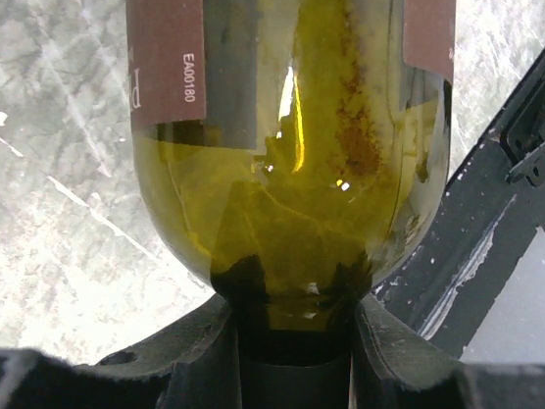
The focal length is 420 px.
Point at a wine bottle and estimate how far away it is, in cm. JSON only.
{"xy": [293, 162], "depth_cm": 7.4}
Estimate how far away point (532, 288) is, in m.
0.427
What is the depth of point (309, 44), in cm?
7.0
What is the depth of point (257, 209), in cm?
7.7
